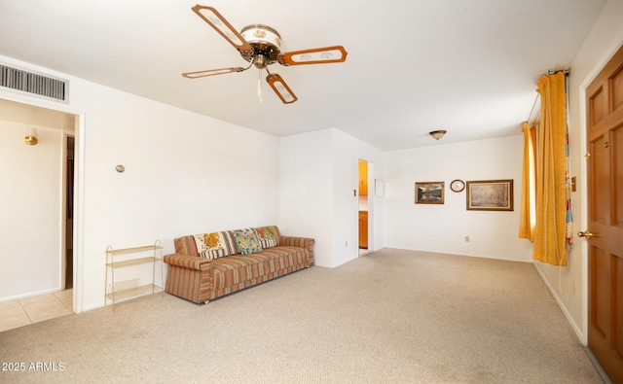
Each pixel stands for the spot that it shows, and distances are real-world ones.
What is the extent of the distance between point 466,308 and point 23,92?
5248 mm

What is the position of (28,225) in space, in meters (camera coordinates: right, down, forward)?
(-3.87, 0.45, 3.63)

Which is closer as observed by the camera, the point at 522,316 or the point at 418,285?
the point at 522,316

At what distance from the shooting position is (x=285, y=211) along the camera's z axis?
5.58 m

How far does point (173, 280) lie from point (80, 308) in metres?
0.95

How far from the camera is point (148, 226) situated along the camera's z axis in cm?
358

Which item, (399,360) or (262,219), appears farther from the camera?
(262,219)

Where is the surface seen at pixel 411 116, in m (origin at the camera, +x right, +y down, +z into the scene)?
(1.61, -1.23, 4.30)

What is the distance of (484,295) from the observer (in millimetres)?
3529

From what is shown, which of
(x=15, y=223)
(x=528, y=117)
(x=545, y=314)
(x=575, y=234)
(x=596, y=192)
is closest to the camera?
(x=596, y=192)

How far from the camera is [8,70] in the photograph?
257 centimetres

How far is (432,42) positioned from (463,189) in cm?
474

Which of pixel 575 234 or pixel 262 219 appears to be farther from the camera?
pixel 262 219

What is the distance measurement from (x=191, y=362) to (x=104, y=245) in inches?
79.9

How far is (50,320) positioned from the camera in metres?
2.80

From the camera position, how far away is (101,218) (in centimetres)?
318

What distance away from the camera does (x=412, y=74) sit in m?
2.88

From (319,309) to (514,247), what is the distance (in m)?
4.87

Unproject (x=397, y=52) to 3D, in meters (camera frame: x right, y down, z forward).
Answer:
(0.79, -1.29, 2.44)

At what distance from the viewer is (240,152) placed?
16.1 ft

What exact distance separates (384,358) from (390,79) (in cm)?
276

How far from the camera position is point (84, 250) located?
3.03 meters

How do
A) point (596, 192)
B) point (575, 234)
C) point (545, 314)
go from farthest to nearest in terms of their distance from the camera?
point (545, 314)
point (575, 234)
point (596, 192)
